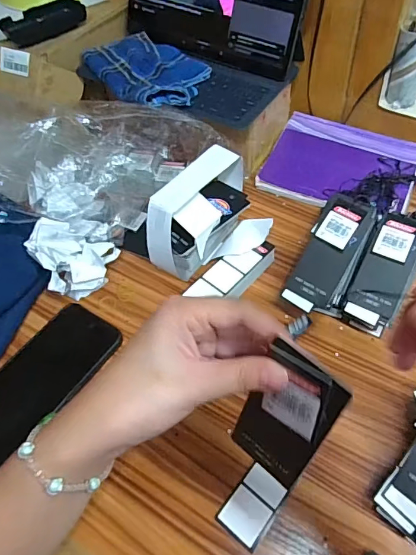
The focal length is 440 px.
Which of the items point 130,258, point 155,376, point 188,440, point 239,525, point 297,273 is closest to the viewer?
point 155,376

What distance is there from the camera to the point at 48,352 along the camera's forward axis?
0.491 metres

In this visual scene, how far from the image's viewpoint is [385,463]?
37.9 centimetres

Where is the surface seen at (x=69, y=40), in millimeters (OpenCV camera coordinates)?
(-191, -328, 599)

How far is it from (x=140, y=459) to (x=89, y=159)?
0.349 metres

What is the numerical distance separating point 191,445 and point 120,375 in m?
0.203

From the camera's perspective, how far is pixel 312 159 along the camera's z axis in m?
0.614

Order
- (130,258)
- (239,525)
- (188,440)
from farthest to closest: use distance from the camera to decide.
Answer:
(130,258) → (188,440) → (239,525)

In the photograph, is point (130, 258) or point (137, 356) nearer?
point (137, 356)

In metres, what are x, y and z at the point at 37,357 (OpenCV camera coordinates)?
(-0.177, 0.081, 0.485)

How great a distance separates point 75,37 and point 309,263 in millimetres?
457

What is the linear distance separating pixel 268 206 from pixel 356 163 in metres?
0.142

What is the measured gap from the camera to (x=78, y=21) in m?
0.614

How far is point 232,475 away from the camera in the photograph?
15.36 inches

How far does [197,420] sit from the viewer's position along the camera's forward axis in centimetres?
42.1

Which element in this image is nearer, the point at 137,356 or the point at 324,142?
the point at 137,356

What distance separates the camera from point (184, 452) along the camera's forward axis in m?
0.408

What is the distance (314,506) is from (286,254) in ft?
0.875

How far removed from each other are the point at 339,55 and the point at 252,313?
490 mm

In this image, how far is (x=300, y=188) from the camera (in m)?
0.590

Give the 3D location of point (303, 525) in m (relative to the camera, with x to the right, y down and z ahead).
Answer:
(0.079, 0.199, 0.365)

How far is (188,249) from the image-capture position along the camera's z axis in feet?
1.553

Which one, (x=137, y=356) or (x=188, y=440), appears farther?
(x=188, y=440)
